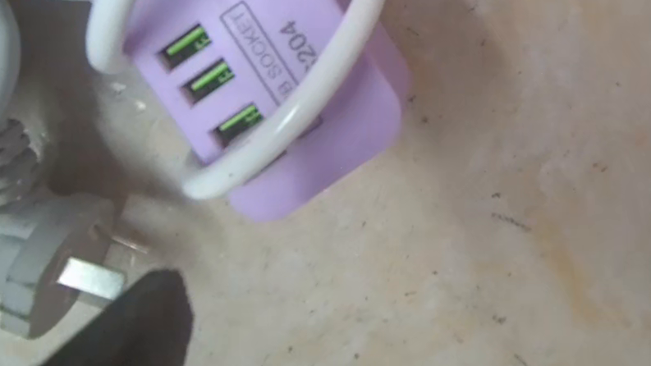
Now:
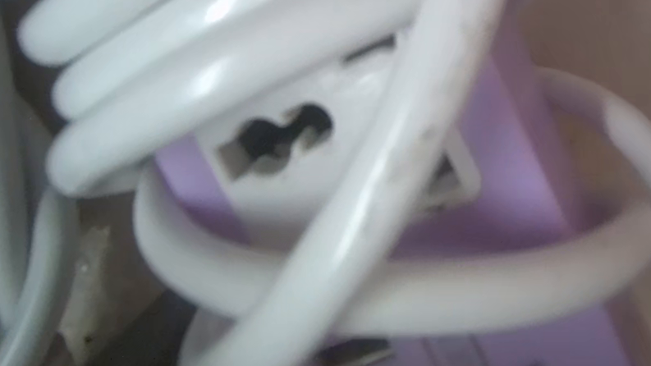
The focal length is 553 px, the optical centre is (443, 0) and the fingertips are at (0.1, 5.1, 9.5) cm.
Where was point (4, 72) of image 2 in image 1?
out of view
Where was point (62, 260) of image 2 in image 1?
[10, 44]
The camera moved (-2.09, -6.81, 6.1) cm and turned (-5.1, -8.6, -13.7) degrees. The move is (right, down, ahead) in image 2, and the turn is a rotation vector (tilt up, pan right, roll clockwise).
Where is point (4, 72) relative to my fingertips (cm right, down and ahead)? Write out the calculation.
Match in image 1: out of view, so can't triangulate
Depth by eye ≈ 8.9 cm
Right of the camera = (x − centre x) × depth ÷ focal length = (4 − 443) × 8.9 ÷ 553 = -7.1 cm
Down from the camera = (y − centre y) × depth ÷ focal length = (72 − 0) × 8.9 ÷ 553 = 1.2 cm
Offset = (right, down, depth) − fingertips = (-7.1, 1.2, 8.9) − (0.1, 5.1, 9.5) = (-7.2, -3.9, -0.6) cm
Between the fingers? no
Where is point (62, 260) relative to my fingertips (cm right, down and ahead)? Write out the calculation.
Match in image 1: (10, 44)
Lens distortion: small
Without the rotation = (10, 44) rotated by (5.1, 8.6, 13.7) degrees = (136, -92)
Disparity in y = -92 − 260 = -352 px
Pixels from centre = -92 − 0 = -92 px
Depth = (focal length × move down − pixels from centre × move ahead) ÷ disparity = (553 × (-6.81) − (-92) × 6.1) ÷ (-352) = (-3765.93 − (-561.2)) ÷ (-352) = -3204.73 ÷ (-352) = 9.1 cm
Right of the camera ≈ -6.3 cm
Down from the camera ≈ 4.0 cm
Offset = (right, down, depth) − fingertips = (-6.3, 4.0, 9.1) − (0.1, 5.1, 9.5) = (-6.4, -1.1, -0.4) cm
Between the fingers? no
